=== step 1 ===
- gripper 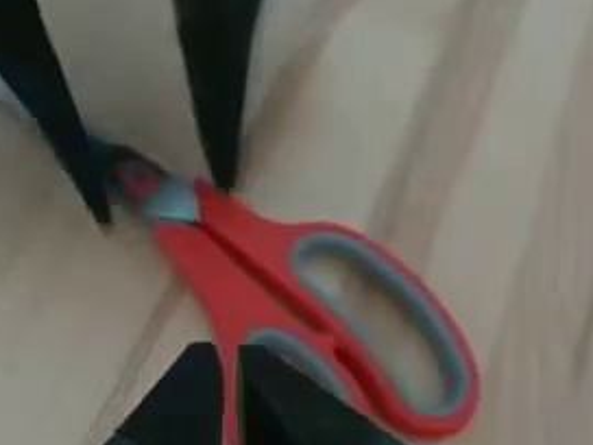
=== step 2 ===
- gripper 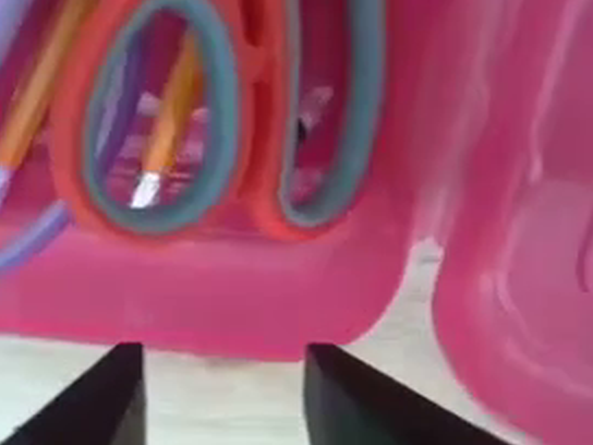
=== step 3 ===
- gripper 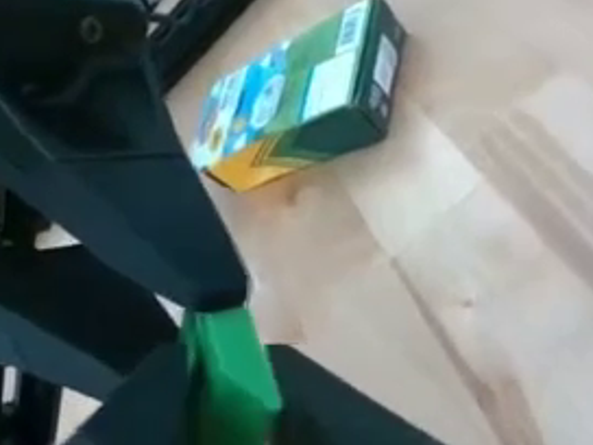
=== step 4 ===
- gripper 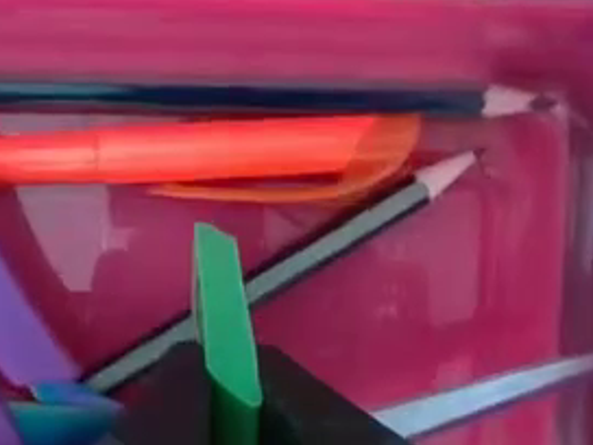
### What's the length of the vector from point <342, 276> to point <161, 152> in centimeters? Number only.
4.7

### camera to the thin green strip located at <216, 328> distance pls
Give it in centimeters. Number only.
9.9

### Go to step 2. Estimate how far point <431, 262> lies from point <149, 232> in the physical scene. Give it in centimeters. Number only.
8.5

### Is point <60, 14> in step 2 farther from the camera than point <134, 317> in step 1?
No

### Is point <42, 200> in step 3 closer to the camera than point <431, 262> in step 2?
Yes

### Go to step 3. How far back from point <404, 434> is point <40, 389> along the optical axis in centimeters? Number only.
12.3

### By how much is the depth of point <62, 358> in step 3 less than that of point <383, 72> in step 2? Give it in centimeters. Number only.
3.6

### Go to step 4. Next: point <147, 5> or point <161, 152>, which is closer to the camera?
point <147, 5>

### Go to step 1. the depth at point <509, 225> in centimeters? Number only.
23.9

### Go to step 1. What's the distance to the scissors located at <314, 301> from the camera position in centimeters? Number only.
20.5

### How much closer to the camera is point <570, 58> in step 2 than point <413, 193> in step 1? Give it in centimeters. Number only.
6.8

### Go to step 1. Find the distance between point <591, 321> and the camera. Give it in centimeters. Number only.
22.7

